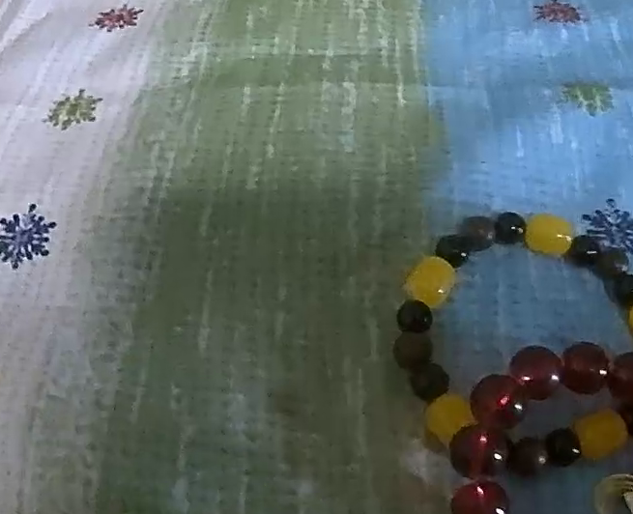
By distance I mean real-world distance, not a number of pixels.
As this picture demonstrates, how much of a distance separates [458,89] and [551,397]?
11.4 cm

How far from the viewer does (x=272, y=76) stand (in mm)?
210

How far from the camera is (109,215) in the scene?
0.180 meters

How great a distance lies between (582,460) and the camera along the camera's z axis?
132mm

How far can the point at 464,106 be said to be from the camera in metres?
0.196

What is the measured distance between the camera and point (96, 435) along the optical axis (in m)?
0.139

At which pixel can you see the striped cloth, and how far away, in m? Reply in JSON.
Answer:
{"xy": [60, 351], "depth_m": 0.153}

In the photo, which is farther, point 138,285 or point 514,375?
point 138,285

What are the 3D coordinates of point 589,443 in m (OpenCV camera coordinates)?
(0.068, 0.046, 0.132)

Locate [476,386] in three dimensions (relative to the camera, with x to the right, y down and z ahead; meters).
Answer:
(0.038, 0.031, 0.134)

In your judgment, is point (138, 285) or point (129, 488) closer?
point (129, 488)

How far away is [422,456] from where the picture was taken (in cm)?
13.5

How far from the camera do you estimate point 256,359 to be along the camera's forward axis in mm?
151

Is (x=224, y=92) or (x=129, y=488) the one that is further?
(x=224, y=92)

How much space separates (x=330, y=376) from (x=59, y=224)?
10.1 cm

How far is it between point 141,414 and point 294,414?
39mm

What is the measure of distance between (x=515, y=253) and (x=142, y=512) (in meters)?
0.122

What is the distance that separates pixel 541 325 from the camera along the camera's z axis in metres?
0.153
